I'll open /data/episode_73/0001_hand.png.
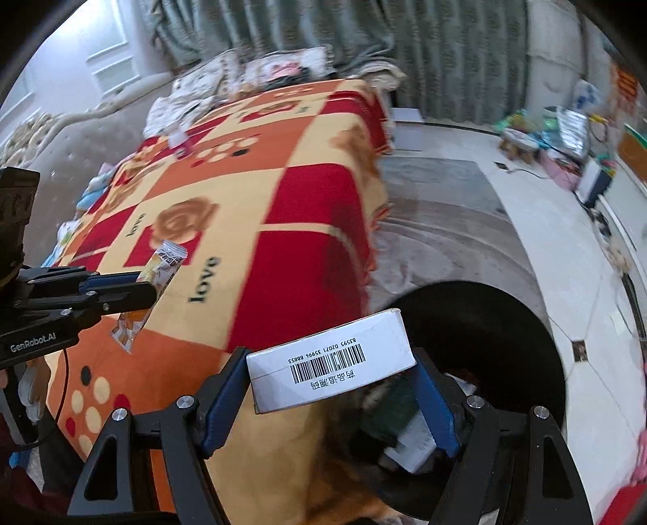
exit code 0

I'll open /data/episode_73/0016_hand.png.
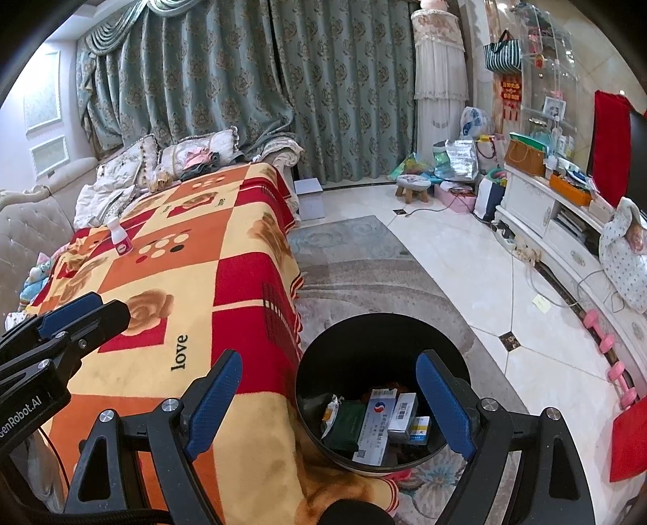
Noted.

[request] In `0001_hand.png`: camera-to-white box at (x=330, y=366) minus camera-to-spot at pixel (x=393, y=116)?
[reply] approximately -104.7cm
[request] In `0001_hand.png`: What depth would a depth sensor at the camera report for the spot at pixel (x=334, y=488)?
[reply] approximately 16.0cm
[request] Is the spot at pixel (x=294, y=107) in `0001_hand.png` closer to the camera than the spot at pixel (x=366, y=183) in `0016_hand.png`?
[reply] yep
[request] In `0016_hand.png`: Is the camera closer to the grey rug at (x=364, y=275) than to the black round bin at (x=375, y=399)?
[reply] nope
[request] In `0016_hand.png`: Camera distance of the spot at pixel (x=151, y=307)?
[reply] approximately 34.8cm
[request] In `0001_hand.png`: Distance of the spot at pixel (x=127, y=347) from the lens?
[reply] approximately 13.2cm
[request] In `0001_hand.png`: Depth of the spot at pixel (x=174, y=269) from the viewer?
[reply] approximately 14.7cm
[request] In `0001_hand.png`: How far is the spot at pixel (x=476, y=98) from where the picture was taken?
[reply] approximately 127.9cm
